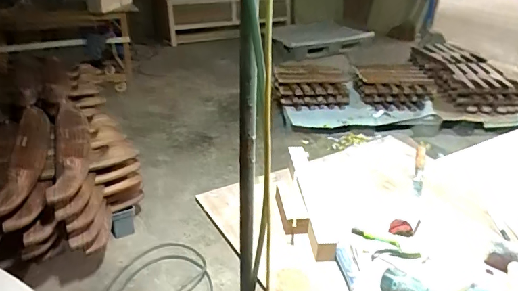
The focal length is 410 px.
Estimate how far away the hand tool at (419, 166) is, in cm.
114.5
